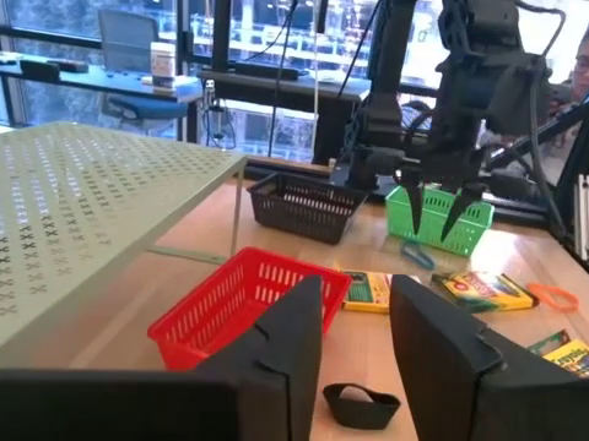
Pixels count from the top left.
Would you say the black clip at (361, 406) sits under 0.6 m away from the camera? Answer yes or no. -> yes
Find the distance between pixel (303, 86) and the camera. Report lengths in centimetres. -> It's about 108.0 cm away.
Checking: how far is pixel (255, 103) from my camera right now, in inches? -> Roughly 44.6 in from the viewpoint.
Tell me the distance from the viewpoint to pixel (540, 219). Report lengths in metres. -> The camera is 0.709 m from pixel (540, 219).
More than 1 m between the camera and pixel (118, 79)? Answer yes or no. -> yes
